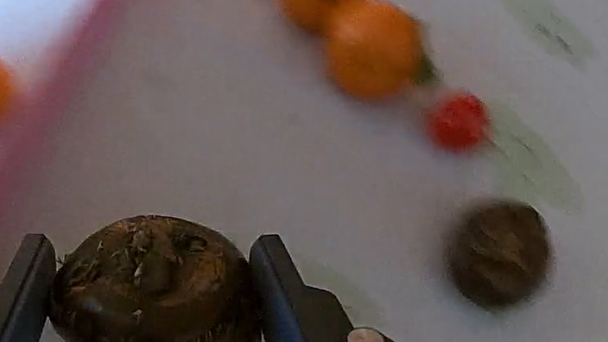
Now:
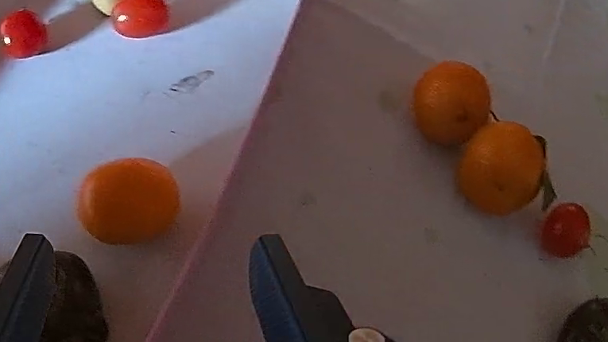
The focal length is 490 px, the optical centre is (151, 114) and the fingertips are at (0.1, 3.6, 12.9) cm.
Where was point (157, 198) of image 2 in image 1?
out of view
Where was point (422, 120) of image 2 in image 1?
[289, 5]
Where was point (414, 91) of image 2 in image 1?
out of view
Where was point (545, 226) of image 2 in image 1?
[430, 114]
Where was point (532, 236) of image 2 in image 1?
[412, 124]
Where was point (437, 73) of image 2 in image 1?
out of view
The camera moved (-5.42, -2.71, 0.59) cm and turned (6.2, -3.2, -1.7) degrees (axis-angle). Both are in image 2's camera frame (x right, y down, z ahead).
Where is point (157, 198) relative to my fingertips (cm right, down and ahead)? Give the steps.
In image 1: out of view, so can't triangulate
Depth ≈ 18.2 cm
Right of the camera = (x - centre x) * depth / focal length = (157 - 151) * 18.2 / 490 = 0.2 cm
Down from the camera = (y - centre y) * depth / focal length = (198 - 114) * 18.2 / 490 = 3.1 cm
From the fingertips = (right, down, depth) - fingertips = (0.2, 3.1, 18.2) - (0.1, 3.6, 12.9) = (0.1, -0.5, 5.3) cm
If I closed now, would that point be between the fingertips? no
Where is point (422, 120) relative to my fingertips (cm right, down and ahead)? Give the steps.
In image 1: (289, 5)
Lens distortion: too large to triangulate
Depth ≈ 20.3 cm
Right of the camera ≈ 12.6 cm
Down from the camera ≈ 0.3 cm
From the fingertips = (right, down, depth) - fingertips = (12.6, 0.3, 20.3) - (0.1, 3.6, 12.9) = (12.5, -3.3, 7.4) cm
If I closed now, would that point be between the fingertips? no
